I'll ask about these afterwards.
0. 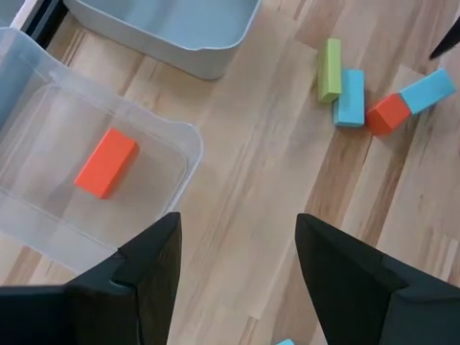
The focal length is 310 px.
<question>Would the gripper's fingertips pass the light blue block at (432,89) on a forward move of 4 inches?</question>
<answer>nope</answer>
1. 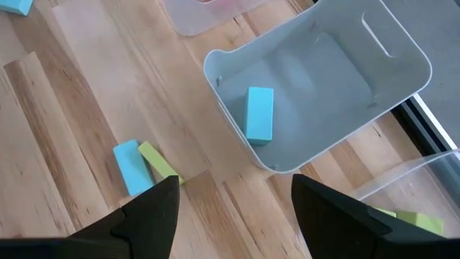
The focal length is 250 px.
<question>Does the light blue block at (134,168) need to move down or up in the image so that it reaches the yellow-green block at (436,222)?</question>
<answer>down</answer>
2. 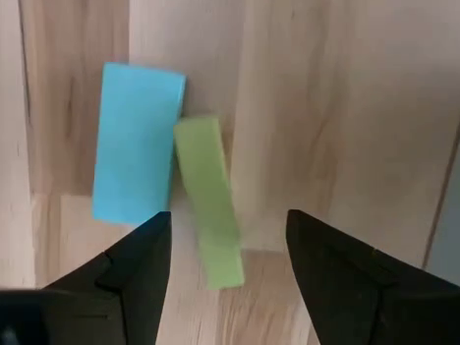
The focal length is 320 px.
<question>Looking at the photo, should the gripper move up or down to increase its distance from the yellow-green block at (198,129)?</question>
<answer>down</answer>
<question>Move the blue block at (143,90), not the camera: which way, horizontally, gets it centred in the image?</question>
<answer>right</answer>
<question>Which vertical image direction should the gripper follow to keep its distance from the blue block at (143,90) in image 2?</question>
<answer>down</answer>
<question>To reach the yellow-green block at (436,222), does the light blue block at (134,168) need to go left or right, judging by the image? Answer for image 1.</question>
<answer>right</answer>
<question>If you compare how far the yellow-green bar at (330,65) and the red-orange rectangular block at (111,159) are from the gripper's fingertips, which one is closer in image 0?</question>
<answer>red-orange rectangular block</answer>
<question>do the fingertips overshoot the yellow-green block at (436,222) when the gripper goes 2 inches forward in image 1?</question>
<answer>nope</answer>
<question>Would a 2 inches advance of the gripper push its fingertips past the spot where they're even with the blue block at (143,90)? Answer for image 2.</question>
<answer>yep</answer>
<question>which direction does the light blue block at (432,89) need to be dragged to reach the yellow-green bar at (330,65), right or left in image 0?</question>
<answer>left</answer>
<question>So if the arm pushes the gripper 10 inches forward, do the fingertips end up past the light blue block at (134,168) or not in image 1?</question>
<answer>yep</answer>
